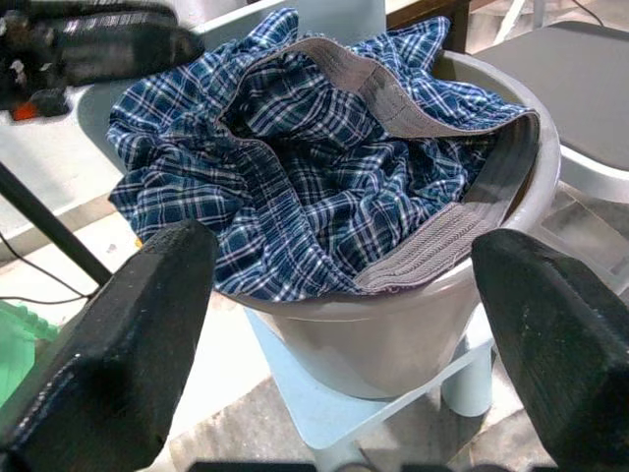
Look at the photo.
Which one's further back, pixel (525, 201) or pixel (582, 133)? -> Pixel (582, 133)
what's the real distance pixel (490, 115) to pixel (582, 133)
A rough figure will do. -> 14 inches
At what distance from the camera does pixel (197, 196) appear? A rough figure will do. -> 10 inches
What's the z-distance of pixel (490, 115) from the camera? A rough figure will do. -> 10 inches
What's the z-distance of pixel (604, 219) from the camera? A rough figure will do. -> 36 inches
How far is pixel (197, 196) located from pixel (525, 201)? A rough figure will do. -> 8 inches
